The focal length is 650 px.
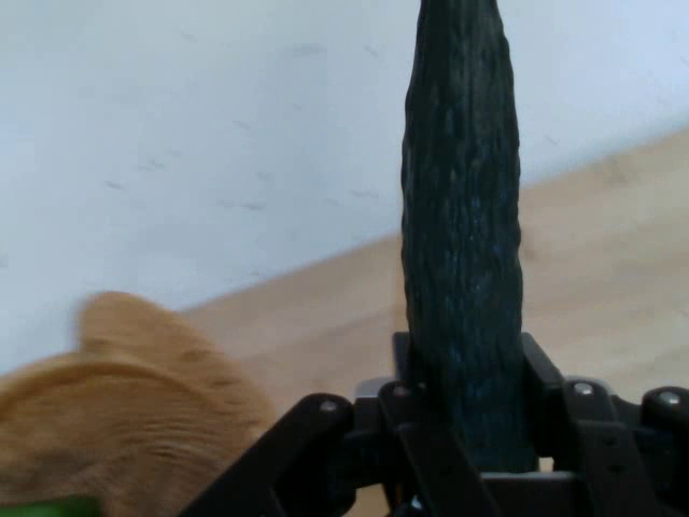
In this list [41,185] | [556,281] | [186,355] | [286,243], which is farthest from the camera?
[41,185]

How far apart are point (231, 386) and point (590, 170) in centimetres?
24.3

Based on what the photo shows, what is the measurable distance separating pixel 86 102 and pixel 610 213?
39.4 centimetres

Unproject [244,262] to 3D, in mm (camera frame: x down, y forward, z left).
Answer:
(3, 444, 68)

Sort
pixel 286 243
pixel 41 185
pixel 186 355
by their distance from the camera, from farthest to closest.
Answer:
pixel 41 185
pixel 286 243
pixel 186 355

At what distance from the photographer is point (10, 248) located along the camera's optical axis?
1.604 ft

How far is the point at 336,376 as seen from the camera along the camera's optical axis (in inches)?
15.31

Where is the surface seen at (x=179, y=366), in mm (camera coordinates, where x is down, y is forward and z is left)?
(48, 288, 73)

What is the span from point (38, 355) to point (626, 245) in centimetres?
39.1

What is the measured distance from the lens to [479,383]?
0.15 meters

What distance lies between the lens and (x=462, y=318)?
0.15 m

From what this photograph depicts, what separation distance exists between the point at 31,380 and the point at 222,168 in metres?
0.19

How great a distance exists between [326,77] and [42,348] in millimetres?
278

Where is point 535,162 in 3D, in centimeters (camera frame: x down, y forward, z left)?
(-6.0, 41.0, -12.0)

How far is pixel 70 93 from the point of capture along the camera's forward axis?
1.717 feet

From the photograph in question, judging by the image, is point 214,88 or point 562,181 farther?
point 214,88

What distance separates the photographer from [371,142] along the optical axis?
444 mm

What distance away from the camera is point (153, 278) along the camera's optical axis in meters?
0.46

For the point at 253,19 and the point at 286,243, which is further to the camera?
the point at 253,19

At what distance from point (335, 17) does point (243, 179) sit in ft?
0.46

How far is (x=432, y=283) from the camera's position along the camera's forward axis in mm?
151

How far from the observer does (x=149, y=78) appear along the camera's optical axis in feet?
1.67

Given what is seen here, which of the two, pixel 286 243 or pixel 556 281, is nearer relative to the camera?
pixel 556 281
